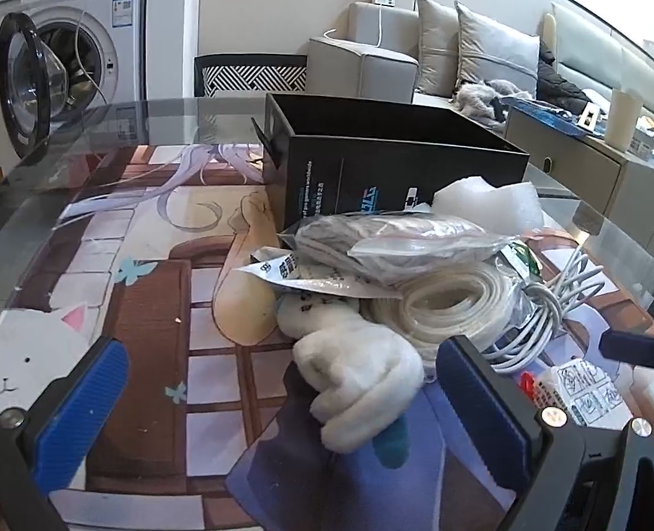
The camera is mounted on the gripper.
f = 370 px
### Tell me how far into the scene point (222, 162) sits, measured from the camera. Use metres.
0.331 m

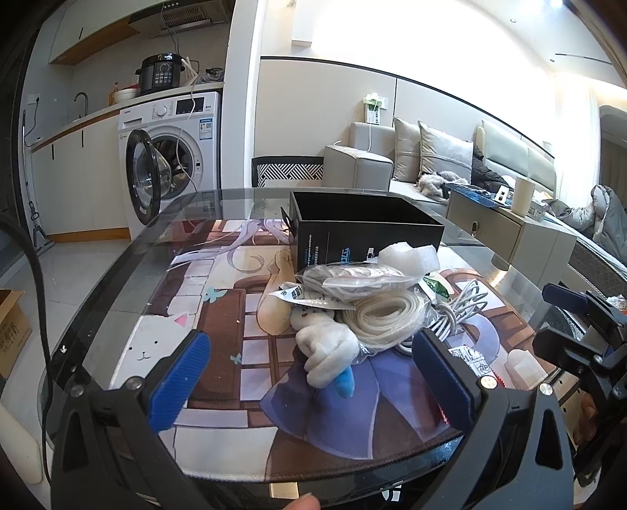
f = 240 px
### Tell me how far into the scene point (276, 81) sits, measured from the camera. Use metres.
1.358 m

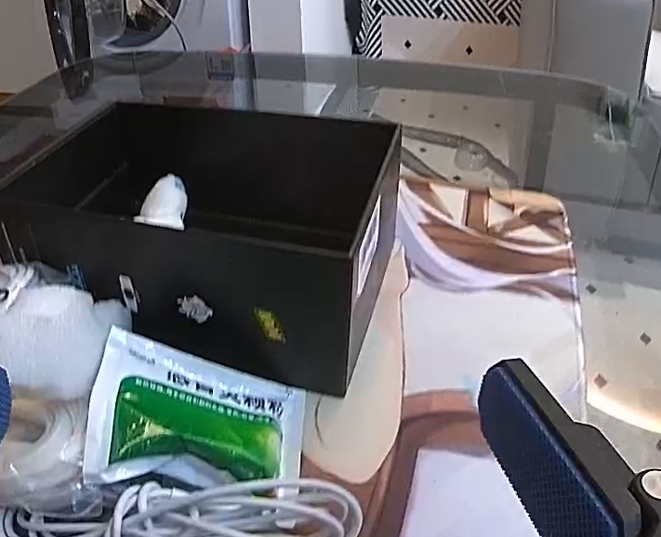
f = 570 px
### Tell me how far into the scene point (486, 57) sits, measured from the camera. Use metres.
1.627 m

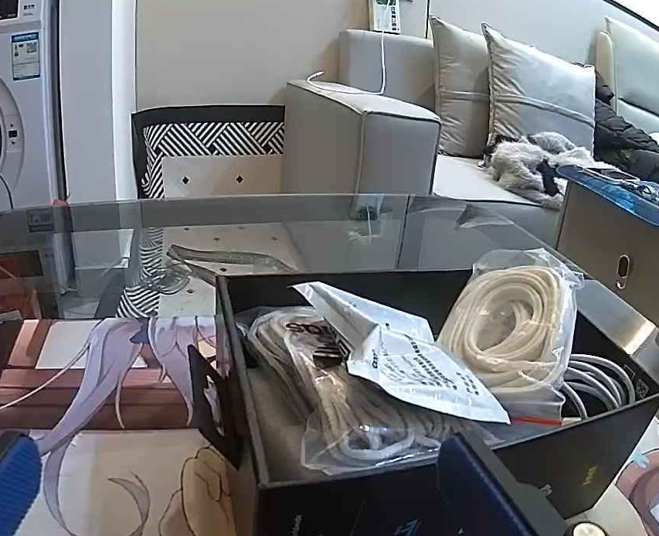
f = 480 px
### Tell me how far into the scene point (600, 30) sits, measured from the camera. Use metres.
1.800 m

